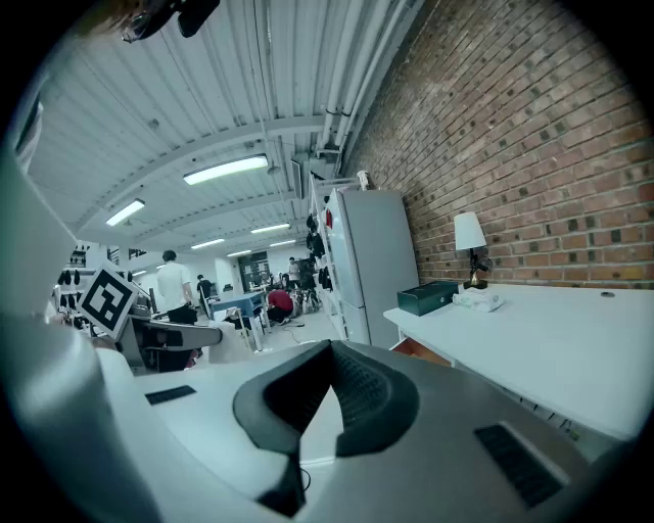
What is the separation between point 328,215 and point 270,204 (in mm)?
3197

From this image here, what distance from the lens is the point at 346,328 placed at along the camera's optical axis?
5.084 feet

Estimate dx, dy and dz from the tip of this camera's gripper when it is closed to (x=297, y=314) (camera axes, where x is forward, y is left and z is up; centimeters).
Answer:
(341.2, 70.4, -119.7)

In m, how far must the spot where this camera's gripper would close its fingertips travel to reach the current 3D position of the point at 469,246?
0.889

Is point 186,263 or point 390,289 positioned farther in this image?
point 186,263

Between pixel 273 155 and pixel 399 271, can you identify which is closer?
pixel 399 271

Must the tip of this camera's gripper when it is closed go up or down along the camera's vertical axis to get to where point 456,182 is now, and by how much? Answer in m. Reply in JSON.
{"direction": "up", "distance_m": 0.539}

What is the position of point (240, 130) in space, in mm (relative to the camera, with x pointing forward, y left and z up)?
(1486, 1135, 1716)

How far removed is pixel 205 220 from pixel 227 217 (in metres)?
0.692

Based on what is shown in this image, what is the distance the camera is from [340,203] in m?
1.062

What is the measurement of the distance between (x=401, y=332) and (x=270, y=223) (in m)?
4.059

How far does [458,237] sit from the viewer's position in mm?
678

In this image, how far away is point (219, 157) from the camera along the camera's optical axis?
77.72 inches

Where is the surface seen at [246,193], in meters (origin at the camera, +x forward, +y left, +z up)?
(3.244, 1.924, 1.620)

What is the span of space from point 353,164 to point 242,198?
2.816m

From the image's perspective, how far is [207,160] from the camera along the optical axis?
6.392ft

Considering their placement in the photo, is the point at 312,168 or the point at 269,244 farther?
the point at 269,244

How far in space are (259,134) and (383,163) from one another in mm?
1603

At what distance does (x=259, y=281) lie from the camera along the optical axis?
3713mm

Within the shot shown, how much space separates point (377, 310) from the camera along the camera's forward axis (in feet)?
3.538

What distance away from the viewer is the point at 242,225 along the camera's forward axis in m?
3.829

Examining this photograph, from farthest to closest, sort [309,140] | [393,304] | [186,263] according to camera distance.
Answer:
[186,263] > [309,140] > [393,304]

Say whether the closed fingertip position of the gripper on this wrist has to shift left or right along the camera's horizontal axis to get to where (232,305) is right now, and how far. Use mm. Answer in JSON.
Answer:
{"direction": "left", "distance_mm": 1357}

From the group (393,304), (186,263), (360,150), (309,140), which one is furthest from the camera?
(186,263)

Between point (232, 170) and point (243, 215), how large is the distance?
2087 mm

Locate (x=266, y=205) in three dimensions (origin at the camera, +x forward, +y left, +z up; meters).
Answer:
(3.833, 1.649, 1.497)

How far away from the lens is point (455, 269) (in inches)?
33.97
